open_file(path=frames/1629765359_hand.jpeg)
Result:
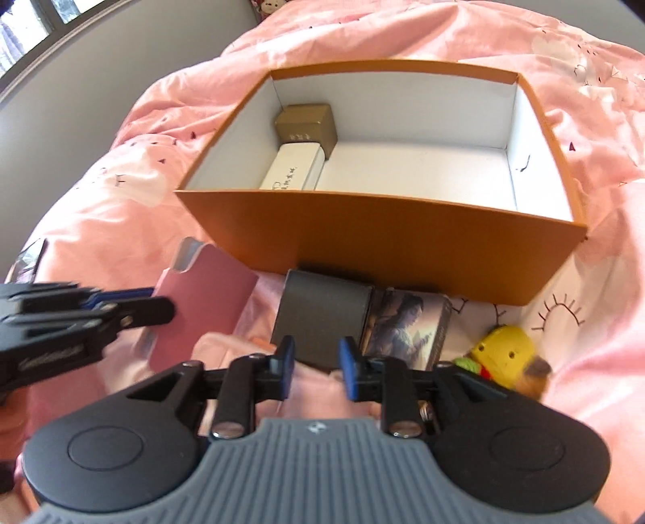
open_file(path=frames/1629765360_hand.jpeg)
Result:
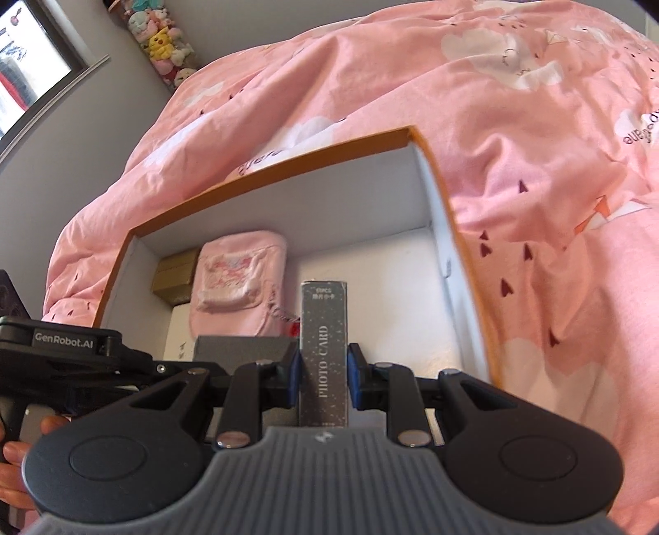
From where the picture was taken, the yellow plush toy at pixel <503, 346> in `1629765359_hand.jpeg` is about 8.4 inches away.
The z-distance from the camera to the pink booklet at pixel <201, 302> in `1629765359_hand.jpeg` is 8.1 inches.
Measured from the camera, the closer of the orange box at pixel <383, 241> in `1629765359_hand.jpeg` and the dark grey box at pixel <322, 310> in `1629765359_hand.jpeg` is the orange box.
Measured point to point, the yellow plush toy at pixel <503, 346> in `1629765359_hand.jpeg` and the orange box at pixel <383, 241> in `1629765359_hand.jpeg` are 5.6 inches apart.
